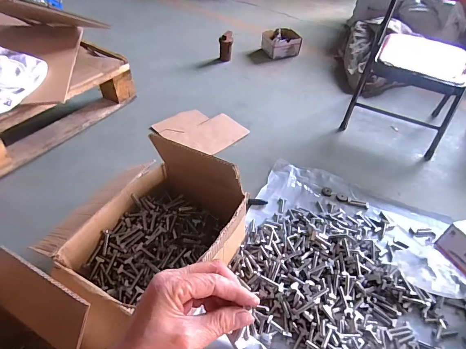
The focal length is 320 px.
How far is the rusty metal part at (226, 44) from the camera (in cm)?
152.3
